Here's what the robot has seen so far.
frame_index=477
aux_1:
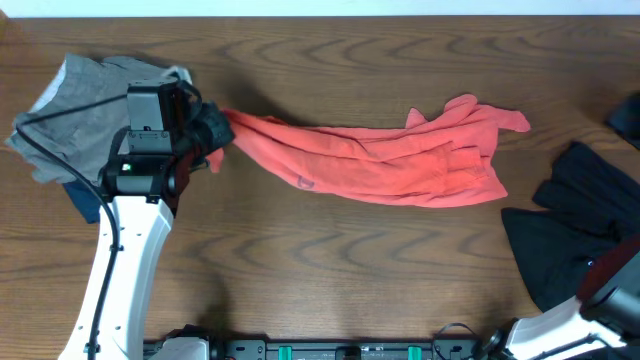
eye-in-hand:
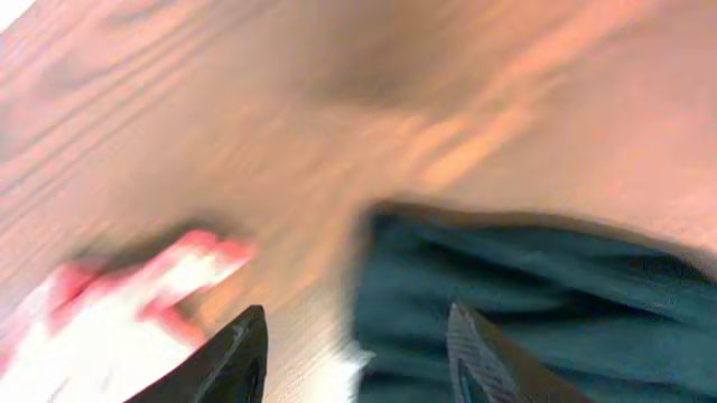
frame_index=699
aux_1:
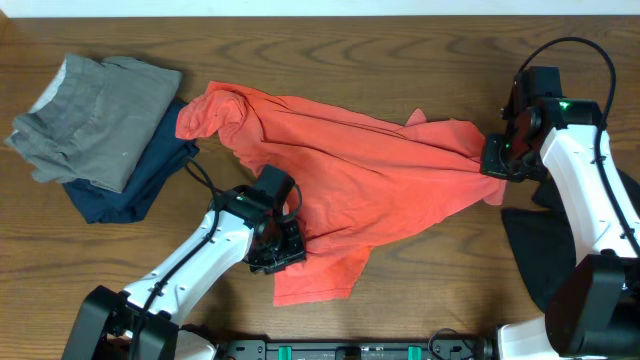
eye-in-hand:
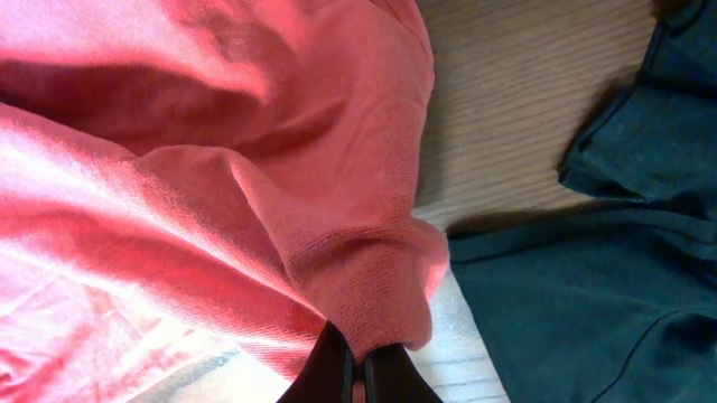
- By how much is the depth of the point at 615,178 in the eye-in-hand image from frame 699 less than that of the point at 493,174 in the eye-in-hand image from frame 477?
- 0.055 m.
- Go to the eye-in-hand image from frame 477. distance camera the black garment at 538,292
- 0.232 m.
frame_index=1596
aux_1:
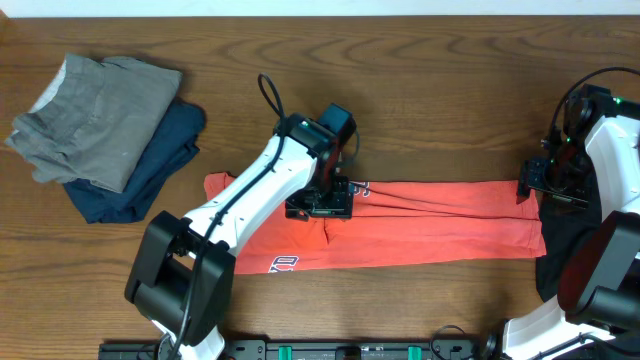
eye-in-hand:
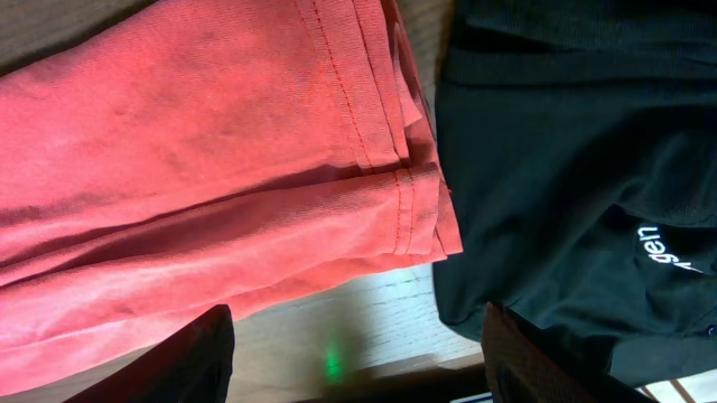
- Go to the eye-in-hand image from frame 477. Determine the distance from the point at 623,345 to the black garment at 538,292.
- 0.057 m.
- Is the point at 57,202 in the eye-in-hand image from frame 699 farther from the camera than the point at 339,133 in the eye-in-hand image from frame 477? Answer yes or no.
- No.
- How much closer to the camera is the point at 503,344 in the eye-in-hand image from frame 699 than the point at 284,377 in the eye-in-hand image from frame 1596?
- 0.047 m.
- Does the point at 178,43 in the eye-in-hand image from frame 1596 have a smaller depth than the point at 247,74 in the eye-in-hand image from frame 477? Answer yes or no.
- Yes.
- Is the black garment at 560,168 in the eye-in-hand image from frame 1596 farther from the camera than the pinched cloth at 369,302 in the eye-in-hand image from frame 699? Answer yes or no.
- Yes.
